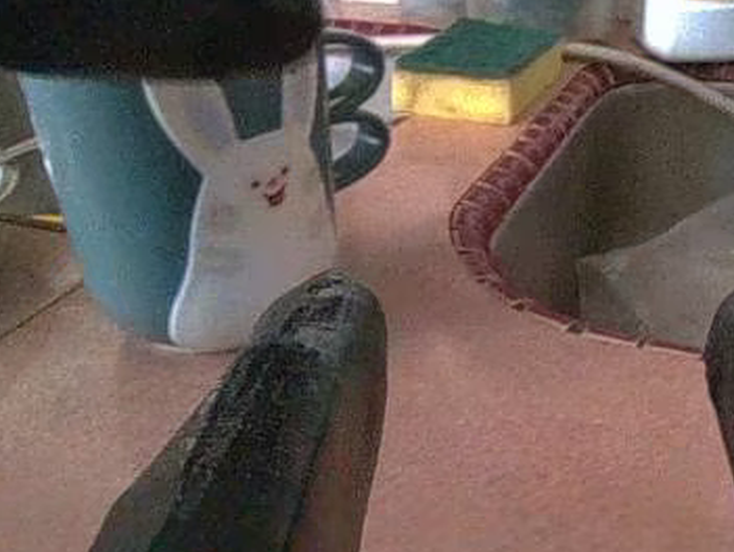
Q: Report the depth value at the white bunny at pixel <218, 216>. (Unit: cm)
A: The depth is 23.1cm.
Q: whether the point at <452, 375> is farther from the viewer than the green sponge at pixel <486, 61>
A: no
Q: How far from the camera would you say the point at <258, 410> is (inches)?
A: Estimated at 2.8in.
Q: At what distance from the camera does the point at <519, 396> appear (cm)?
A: Close to 23.2cm.
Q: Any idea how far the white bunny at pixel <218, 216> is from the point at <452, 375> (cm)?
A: Roughly 7.9cm.
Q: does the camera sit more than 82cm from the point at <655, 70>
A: no
